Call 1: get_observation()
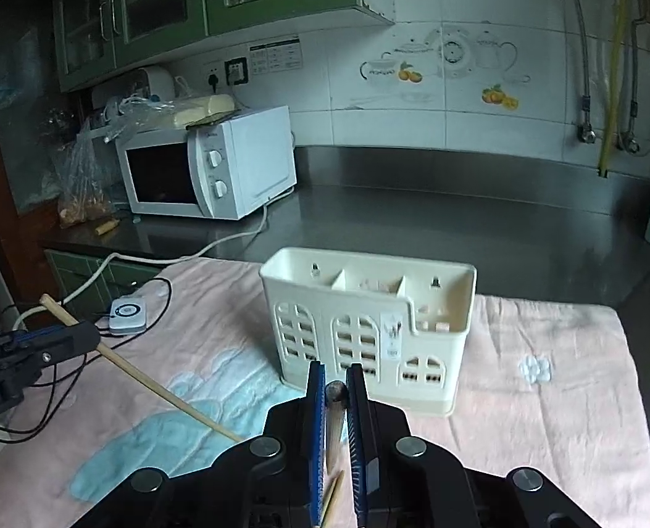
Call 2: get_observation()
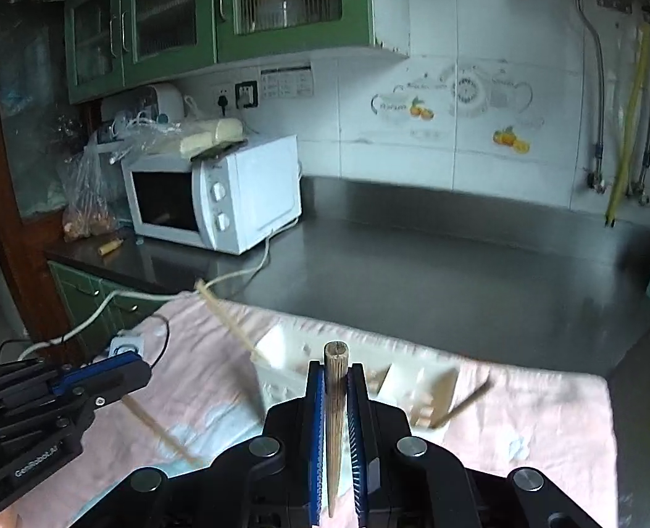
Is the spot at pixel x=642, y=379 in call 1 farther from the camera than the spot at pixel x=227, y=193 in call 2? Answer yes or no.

no

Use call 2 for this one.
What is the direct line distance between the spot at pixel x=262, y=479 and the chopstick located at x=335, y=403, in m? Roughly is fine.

about 0.05 m

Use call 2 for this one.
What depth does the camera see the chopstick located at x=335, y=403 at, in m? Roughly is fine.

about 0.12 m

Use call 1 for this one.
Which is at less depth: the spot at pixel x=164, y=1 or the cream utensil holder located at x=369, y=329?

the cream utensil holder located at x=369, y=329

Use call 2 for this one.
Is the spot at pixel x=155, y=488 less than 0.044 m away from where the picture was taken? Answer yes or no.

no

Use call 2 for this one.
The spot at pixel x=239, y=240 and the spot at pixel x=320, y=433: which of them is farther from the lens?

the spot at pixel x=239, y=240

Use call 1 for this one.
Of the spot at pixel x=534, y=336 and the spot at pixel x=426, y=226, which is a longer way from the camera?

the spot at pixel x=426, y=226

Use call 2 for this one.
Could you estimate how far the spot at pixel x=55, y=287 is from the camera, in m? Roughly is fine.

about 1.16 m

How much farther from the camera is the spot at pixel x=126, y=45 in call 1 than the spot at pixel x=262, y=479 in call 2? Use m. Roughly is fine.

0.76 m

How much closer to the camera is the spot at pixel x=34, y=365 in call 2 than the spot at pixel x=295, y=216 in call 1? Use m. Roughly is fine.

0.75 m

